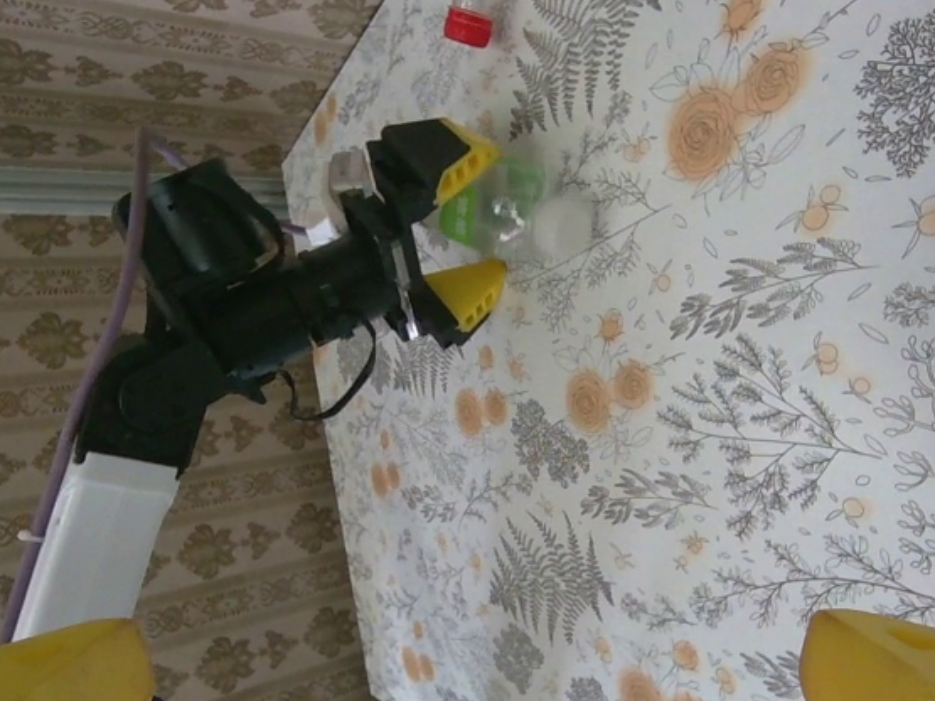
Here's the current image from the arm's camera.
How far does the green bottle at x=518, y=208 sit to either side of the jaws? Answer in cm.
3.5 cm right
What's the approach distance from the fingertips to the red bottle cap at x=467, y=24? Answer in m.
0.429 m
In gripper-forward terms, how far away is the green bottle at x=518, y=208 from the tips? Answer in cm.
38.4 cm
